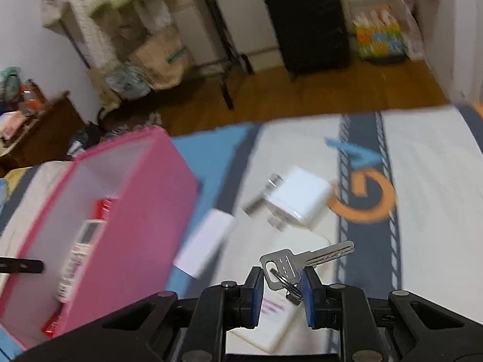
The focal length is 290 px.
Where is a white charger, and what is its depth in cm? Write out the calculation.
Pixel: (303, 193)
Opposite edges: (282, 180), (319, 209)
Size in pixels = √((319 − 282)² + (209 − 180)²) = 47 px
Physical size ≈ 5.0 cm
Depth = focal length × physical size ÷ size in pixels = 290 × 5.0 ÷ 47 = 30.9 cm
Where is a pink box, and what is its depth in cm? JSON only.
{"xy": [139, 168], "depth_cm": 27.4}
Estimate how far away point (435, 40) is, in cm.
102.4
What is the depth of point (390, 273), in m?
0.238
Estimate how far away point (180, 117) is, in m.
1.467
